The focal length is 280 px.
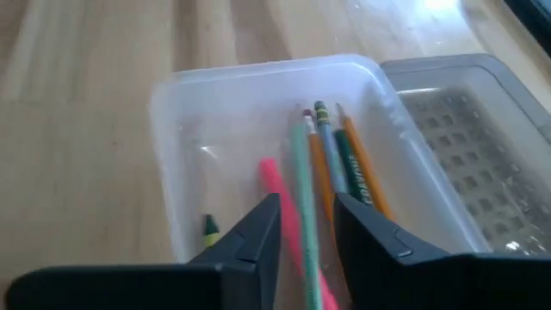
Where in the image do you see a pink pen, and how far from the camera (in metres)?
(288, 216), 0.149 metres

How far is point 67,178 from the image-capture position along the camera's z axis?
13.8cm

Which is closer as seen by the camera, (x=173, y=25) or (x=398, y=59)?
(x=173, y=25)

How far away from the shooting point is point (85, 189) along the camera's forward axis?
0.451 ft

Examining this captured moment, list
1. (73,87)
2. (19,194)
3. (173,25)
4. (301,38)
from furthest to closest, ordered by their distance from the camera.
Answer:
(301,38), (173,25), (73,87), (19,194)

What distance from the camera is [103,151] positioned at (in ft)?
0.49

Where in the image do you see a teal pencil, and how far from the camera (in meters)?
(303, 194), 0.157 meters

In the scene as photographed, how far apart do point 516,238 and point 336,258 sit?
0.13 metres

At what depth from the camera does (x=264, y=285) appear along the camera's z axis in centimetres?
6.8

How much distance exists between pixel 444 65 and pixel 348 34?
0.10 metres

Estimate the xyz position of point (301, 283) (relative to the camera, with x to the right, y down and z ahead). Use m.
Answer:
(0.010, 0.063, 0.137)

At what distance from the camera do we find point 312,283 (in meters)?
0.13

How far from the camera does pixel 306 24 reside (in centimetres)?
24.3

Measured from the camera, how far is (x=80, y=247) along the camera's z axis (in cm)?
12.5

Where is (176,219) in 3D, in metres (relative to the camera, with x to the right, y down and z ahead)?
(-0.052, 0.032, 0.139)

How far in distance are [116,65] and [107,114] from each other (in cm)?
3.7

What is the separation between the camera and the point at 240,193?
0.15 m

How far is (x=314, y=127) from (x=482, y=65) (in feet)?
0.64

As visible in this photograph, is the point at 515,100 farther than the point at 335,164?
Yes
